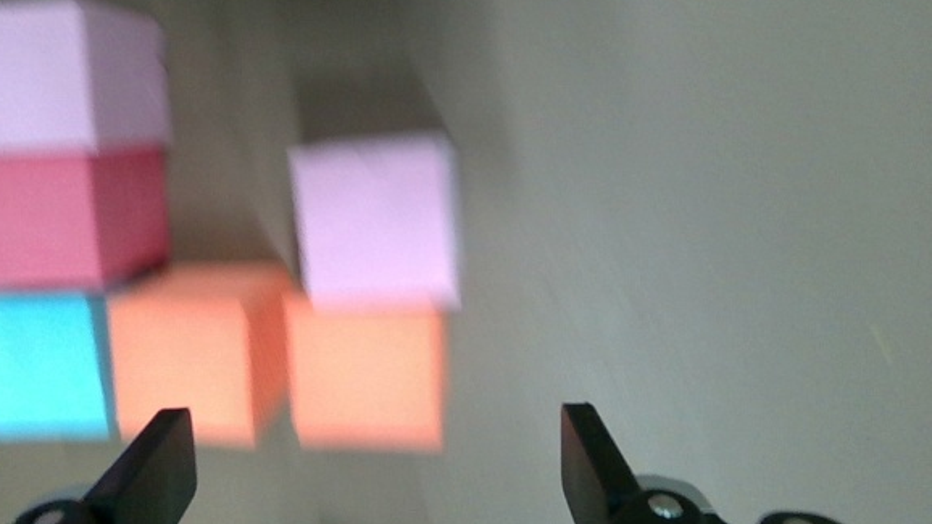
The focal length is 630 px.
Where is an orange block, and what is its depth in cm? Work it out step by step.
Pixel: (368, 366)
Edges: (290, 370), (445, 375)
Size in the image = √((445 − 290)² + (375 − 370)²) = 155 px
Physical size ≈ 6.3 cm
Distance from the camera = focal length × physical size ÷ size in the image = 630 × 6.3 ÷ 155 = 25.6 cm
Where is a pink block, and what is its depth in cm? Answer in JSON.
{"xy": [55, 70], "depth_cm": 25.1}
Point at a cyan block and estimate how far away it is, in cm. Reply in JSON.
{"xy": [37, 342], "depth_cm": 26.4}
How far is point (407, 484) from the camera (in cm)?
32.5
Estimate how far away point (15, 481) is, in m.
0.350
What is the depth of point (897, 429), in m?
0.297
